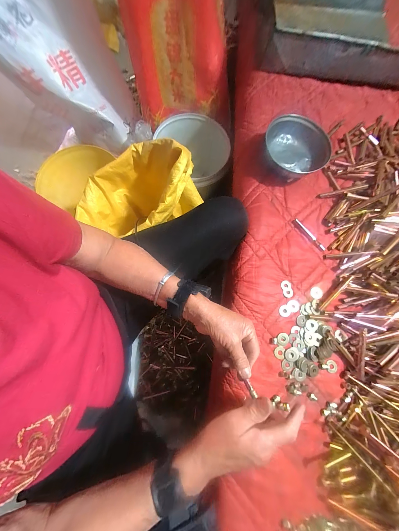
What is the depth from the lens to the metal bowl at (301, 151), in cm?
42.9
